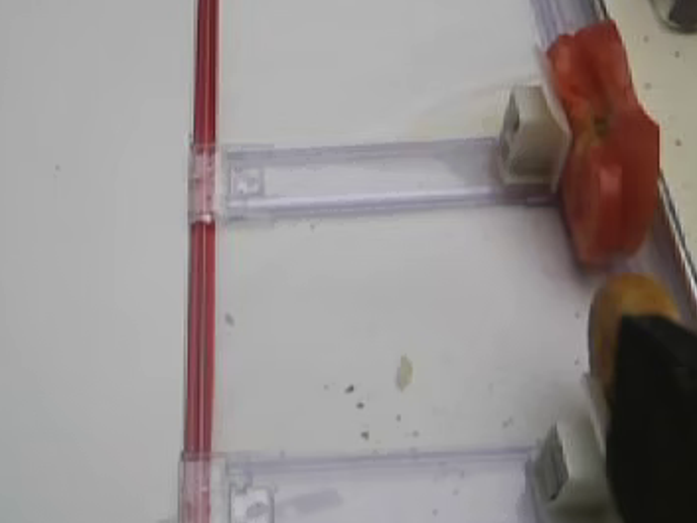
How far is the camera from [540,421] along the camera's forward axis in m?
0.366

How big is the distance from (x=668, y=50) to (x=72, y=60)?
0.283 meters

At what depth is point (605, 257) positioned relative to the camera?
37.4 cm

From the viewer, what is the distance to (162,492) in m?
0.349

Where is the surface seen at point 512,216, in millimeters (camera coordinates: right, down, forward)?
(68, -19, 411)

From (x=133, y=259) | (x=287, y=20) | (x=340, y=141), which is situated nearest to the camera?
(x=133, y=259)

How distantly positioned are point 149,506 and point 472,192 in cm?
18.2

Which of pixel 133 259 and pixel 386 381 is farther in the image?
pixel 133 259

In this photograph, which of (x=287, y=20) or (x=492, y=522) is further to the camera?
(x=287, y=20)

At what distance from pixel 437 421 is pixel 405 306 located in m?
0.048

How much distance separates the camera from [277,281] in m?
0.394

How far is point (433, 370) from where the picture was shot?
375 mm

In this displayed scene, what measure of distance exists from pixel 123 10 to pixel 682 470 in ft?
1.404

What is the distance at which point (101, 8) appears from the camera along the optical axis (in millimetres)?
473

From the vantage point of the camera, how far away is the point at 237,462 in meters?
0.355

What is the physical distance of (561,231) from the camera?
1.336 ft

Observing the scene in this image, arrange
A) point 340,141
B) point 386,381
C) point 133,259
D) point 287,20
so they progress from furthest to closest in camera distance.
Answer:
point 287,20 → point 340,141 → point 133,259 → point 386,381

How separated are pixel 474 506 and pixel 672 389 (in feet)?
0.848

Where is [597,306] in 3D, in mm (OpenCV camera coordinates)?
(77, 14, 313)

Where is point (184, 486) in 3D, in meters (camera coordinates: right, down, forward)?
(-0.058, 0.079, 0.350)

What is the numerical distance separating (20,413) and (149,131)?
13.9 cm

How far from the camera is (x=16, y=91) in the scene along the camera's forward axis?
0.444 metres

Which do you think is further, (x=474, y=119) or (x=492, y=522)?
(x=474, y=119)
